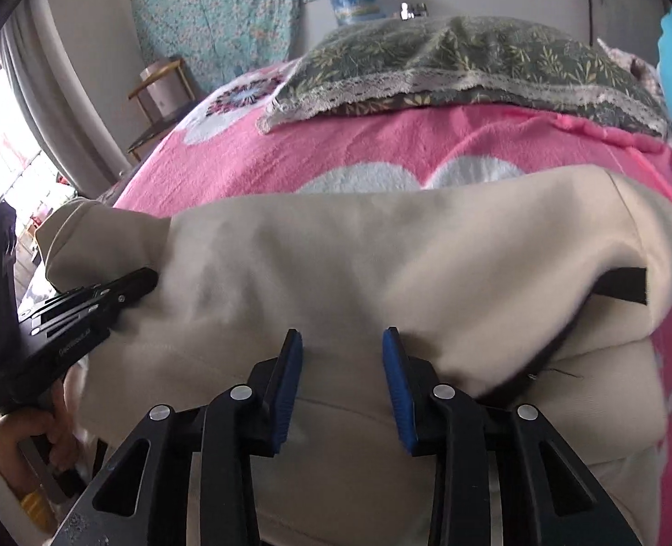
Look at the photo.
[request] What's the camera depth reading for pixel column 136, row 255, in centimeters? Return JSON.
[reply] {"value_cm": 16.5}
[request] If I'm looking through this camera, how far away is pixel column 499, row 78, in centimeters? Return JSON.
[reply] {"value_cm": 22.1}
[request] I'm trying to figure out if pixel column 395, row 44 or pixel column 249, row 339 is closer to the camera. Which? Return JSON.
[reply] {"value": "pixel column 249, row 339"}
